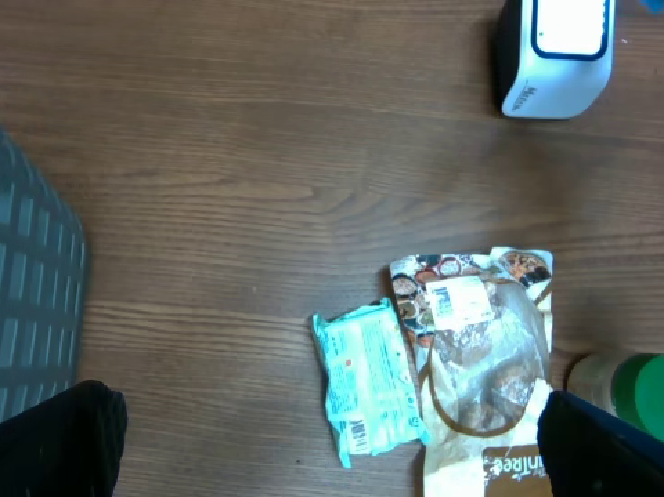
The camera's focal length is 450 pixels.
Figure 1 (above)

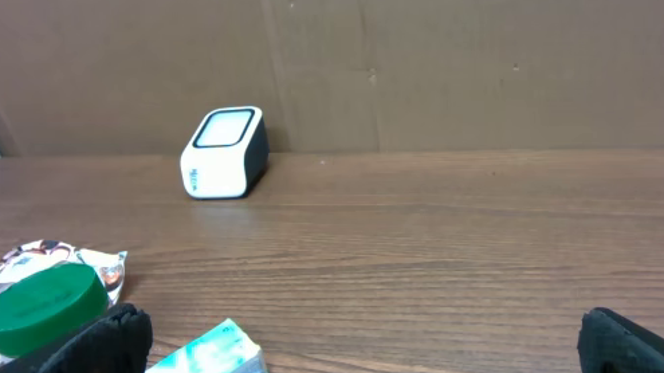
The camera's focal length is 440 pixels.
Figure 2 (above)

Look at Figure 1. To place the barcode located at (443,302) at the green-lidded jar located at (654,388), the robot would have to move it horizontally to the right in the image.
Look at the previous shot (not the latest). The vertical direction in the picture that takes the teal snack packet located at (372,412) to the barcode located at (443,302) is up.
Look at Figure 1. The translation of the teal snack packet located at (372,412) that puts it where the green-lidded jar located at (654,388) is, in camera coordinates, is 198 millimetres to the right, 31 millimetres up and 41 millimetres back.
